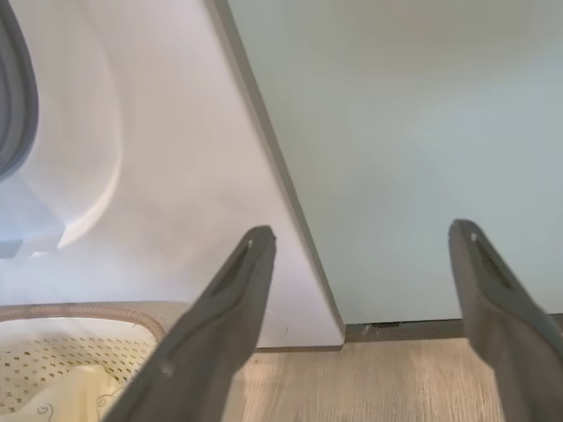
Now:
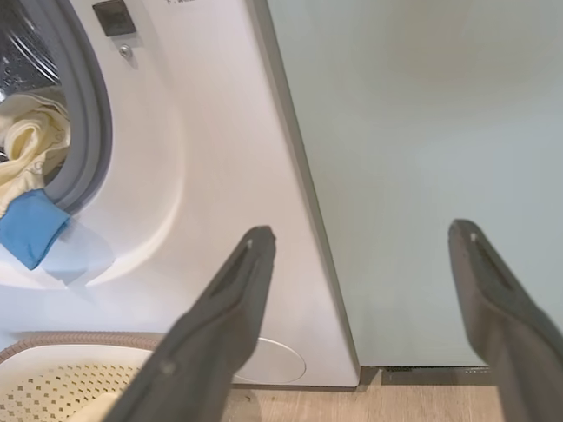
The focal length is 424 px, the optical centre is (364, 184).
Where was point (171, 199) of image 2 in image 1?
[113, 152]
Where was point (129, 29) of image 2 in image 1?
out of view
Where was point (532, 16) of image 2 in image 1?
out of view
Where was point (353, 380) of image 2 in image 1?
[338, 339]
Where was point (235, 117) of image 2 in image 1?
[168, 46]
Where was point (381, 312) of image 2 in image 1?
[362, 267]
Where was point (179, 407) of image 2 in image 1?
on the gripper
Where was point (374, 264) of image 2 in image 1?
[349, 215]
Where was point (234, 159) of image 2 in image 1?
[175, 99]
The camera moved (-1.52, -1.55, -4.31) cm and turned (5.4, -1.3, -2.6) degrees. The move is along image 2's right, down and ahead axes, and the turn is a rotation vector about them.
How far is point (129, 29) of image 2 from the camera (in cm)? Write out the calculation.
Same point in image 1: out of view, so can't triangulate
Depth: about 28.5 cm
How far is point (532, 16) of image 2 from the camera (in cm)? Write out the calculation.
Same point in image 1: out of view, so can't triangulate
Depth: about 24.2 cm
